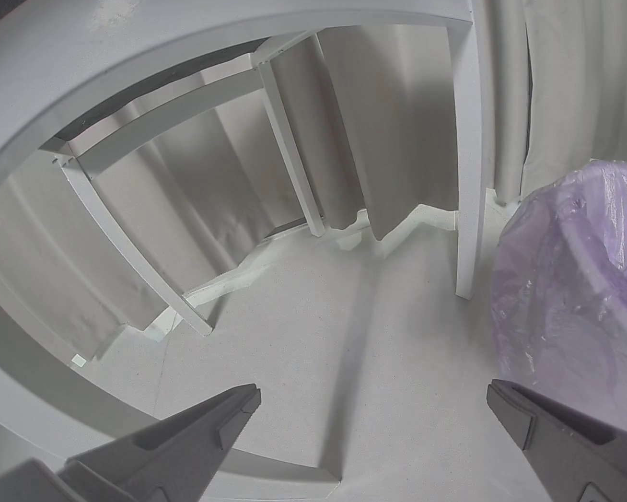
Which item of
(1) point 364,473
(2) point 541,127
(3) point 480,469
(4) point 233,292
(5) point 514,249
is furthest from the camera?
(4) point 233,292

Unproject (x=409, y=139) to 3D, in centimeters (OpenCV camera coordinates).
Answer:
(17.7, -21.8, 43.2)

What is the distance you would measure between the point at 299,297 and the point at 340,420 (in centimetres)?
23.9

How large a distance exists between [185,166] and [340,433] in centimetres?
51.6

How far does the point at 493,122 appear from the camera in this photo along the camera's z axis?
1.222 ft

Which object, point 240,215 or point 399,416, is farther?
point 240,215

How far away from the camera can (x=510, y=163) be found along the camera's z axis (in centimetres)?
37.8

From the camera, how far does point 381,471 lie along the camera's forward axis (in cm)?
21.1

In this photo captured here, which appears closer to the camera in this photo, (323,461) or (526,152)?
(323,461)

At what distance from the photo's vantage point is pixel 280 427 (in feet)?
0.971

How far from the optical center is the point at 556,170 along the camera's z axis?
13.78 inches

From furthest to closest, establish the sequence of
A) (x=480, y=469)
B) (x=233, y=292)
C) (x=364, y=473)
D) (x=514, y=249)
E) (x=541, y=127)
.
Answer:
1. (x=233, y=292)
2. (x=541, y=127)
3. (x=364, y=473)
4. (x=480, y=469)
5. (x=514, y=249)

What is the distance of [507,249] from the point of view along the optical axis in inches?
5.54

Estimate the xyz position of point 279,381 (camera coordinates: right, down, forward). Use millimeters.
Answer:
(-57, 195, 350)

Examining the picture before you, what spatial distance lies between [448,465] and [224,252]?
0.549 meters

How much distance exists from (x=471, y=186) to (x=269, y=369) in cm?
38.1

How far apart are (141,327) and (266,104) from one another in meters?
0.551

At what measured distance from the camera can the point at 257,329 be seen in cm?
45.0

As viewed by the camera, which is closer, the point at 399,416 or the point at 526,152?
the point at 399,416

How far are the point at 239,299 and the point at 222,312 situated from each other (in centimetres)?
4.5

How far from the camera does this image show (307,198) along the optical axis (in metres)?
0.547

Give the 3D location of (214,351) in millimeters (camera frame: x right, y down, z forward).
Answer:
(-191, 185, 444)

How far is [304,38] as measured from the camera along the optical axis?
0.291 meters
